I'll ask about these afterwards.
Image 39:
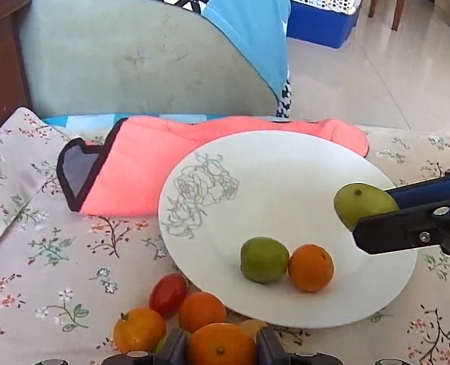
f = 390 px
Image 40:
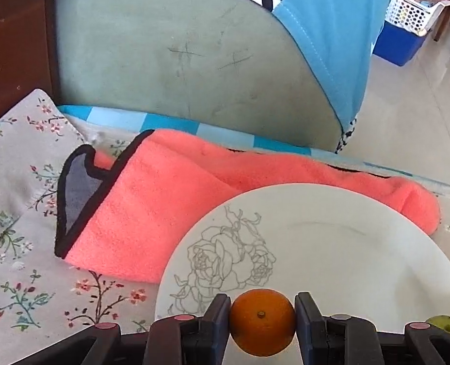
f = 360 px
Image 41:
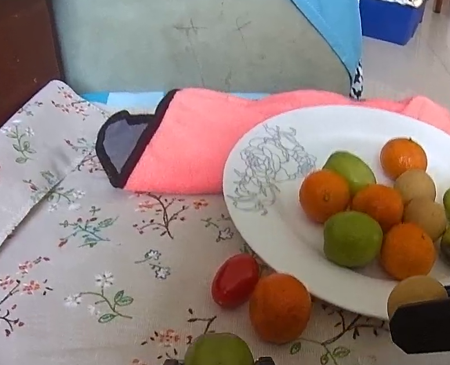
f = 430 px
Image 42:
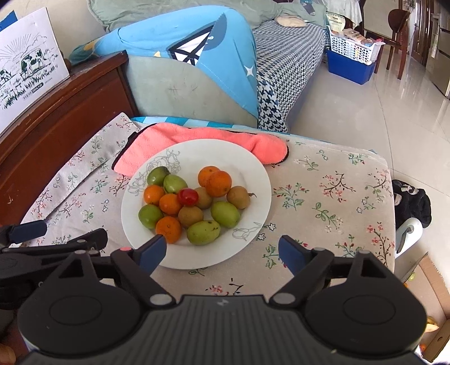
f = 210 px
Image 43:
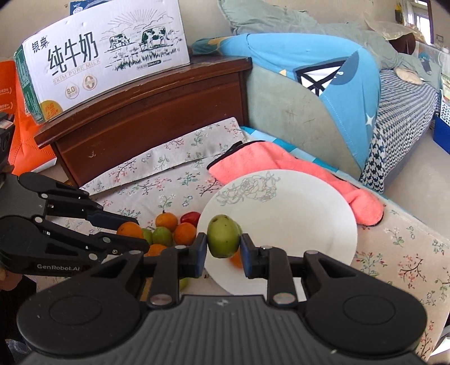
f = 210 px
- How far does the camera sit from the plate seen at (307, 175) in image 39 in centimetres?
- about 34.6 centimeters
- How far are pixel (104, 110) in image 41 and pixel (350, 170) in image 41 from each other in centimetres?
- about 26.0 centimeters
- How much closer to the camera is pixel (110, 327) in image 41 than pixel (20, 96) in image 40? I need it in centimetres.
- 9.7 centimeters
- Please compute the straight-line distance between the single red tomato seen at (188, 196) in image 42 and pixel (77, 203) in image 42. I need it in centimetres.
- about 23.6 centimeters
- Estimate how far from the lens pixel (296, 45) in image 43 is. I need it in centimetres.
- about 30.0 centimeters
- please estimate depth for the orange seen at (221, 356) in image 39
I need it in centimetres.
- about 12.8 centimeters
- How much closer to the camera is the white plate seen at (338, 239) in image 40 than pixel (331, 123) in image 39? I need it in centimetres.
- 14.1 centimeters
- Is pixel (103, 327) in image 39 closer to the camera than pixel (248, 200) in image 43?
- yes
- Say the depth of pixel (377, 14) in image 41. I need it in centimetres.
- about 164.2 centimeters
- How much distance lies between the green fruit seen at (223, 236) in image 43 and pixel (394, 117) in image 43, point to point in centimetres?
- about 61.6 centimeters
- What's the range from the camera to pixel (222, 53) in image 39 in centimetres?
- about 42.5 centimeters
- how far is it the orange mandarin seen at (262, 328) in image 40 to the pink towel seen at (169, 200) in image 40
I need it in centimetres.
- about 12.4 centimeters
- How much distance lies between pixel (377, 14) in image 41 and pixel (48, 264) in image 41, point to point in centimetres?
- about 175.6 centimeters
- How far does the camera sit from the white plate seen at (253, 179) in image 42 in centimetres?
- about 27.4 centimeters
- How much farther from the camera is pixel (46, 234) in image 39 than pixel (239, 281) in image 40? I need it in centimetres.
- 8.6 centimeters
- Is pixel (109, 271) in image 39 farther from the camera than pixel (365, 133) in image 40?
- no
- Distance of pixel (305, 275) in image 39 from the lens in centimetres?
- about 24.1 centimeters
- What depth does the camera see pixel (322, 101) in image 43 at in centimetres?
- about 31.7 centimeters
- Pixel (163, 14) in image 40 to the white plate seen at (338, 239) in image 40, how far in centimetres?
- about 24.4 centimeters
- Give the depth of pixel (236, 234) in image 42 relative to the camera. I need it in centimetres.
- about 23.1 centimeters
